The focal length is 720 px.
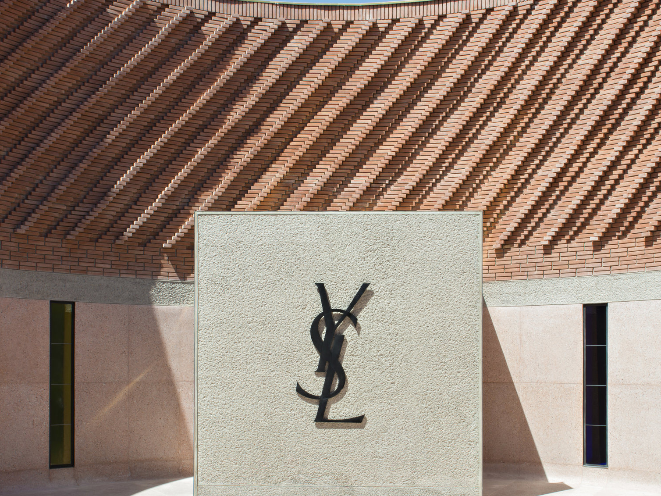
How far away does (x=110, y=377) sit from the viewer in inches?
466

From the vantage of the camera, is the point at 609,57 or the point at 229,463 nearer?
the point at 229,463

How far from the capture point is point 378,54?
1351 centimetres

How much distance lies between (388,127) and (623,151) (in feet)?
13.2

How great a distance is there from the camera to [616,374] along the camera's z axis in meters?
11.3

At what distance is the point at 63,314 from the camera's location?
11.6 metres

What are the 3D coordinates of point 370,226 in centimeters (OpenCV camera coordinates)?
(54, -29, 986)

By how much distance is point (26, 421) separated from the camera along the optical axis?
10.9 metres

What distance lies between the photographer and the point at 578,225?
39.0 feet

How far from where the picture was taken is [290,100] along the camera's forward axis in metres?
13.3

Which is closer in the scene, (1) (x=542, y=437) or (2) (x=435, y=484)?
(2) (x=435, y=484)

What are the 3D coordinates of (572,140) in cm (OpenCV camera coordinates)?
(402, -178, 1212)

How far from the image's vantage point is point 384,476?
943cm

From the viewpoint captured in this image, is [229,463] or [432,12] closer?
[229,463]

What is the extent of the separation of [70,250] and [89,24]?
3.80 meters

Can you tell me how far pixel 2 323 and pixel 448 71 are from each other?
8.61 meters

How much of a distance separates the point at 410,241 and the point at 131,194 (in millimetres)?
5204

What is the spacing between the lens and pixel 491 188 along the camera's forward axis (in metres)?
12.7

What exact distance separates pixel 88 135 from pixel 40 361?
377 cm

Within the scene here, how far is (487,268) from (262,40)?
5779mm

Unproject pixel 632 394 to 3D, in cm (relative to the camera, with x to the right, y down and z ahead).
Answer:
(471, 227, 1107)
